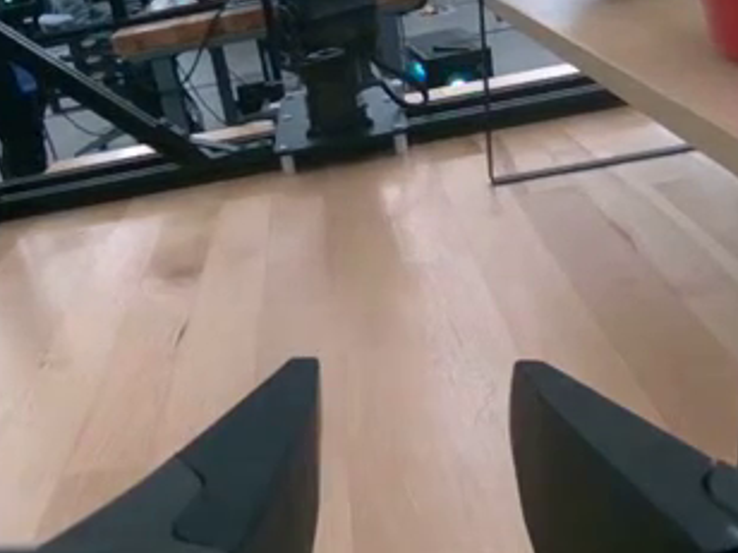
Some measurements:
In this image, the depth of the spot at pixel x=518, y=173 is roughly 624 mm.
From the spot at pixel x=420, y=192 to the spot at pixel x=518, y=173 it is 79 mm.
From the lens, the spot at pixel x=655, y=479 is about 72 mm away.
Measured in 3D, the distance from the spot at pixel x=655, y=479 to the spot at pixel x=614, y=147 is 610 mm.
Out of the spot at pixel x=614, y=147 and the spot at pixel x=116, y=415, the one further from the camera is the spot at pixel x=614, y=147.
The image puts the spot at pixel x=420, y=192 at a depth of 632 mm.
